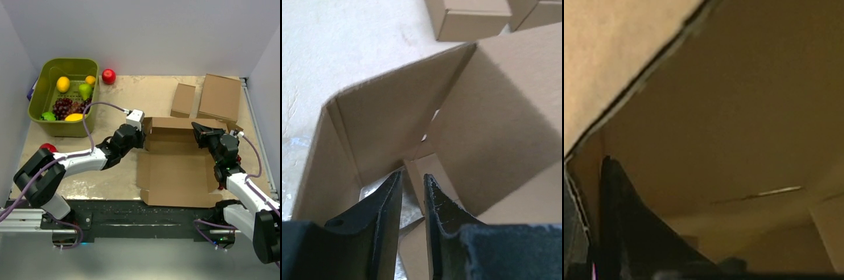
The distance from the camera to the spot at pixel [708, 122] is 20.4 centimetres.
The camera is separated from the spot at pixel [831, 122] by 24.2 centimetres.
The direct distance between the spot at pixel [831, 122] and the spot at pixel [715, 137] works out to 5.7 centimetres.
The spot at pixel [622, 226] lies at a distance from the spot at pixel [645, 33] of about 3.8 centimetres.
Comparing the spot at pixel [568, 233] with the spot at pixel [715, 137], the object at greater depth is the spot at pixel [715, 137].
